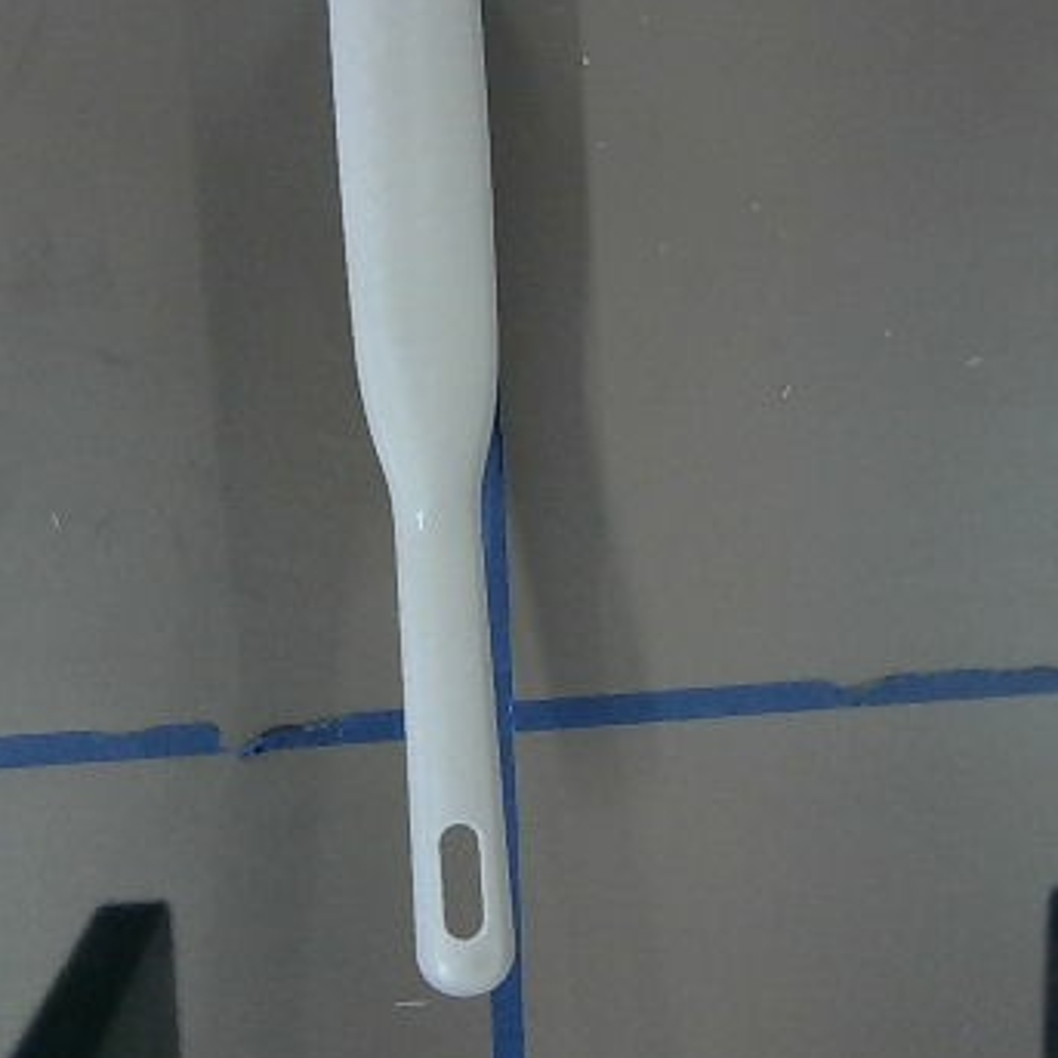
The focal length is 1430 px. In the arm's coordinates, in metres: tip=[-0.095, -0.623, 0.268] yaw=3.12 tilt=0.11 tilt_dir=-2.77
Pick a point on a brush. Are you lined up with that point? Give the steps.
Brush: pixel (430, 439)
Where the gripper would land: (464, 595)
Error right in the picture: about -0.008 m
Error up in the picture: about 0.041 m
Picture right, in the arm's axes = (cos(yaw), sin(yaw)) = (cos(3.12), sin(3.12)) = (-1.000, 0.022)
Picture up, in the arm's axes = (-sin(yaw), cos(yaw)) = (-0.022, -1.000)
Move = error right * picture right + error up * picture up = -0.008 * (-1.000, 0.022) + 0.041 * (-0.022, -1.000) = (0.007, -0.041) m
Target = tip + move = (-0.095, -0.623) + (0.007, -0.041) = (-0.088, -0.664) m
Length of the move = sqrt(0.007^2 + (-0.041)^2) = 0.042 m
Lined up (within 0.02 m)? 0.042 >= 0.02, so no
